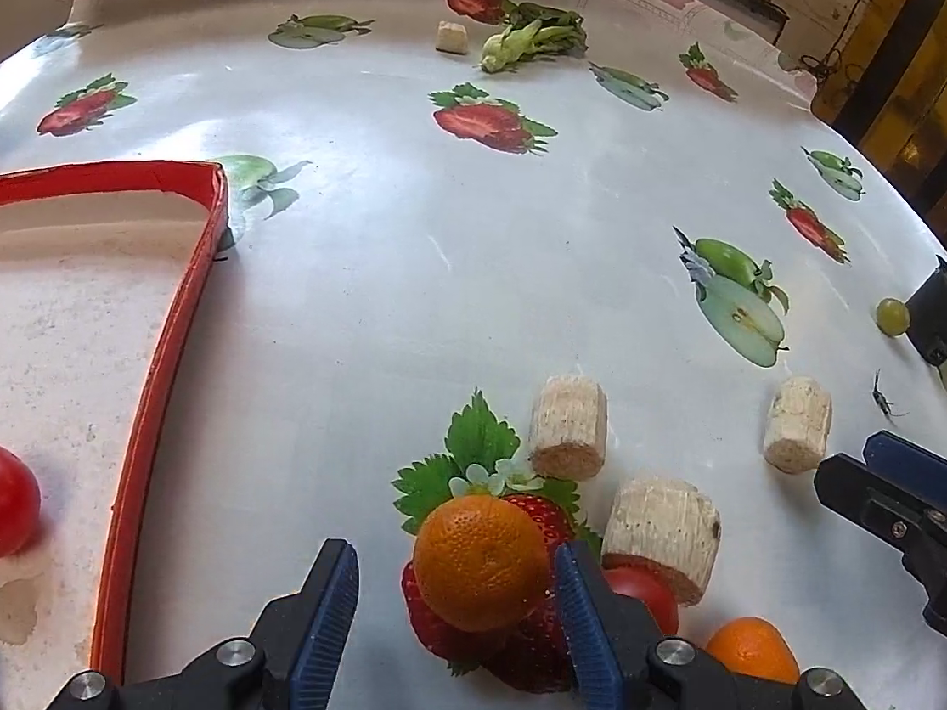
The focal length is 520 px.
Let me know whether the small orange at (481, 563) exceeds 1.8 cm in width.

yes

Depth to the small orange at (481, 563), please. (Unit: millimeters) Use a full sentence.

Along the camera's viewing axis, the small orange at (481, 563) is 119 mm out.

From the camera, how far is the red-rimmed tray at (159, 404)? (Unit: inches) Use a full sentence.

The red-rimmed tray at (159, 404) is at a depth of 5.2 in.

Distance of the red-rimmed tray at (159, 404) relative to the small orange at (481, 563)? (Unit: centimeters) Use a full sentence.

The estimated distance from the red-rimmed tray at (159, 404) to the small orange at (481, 563) is 9.9 cm.

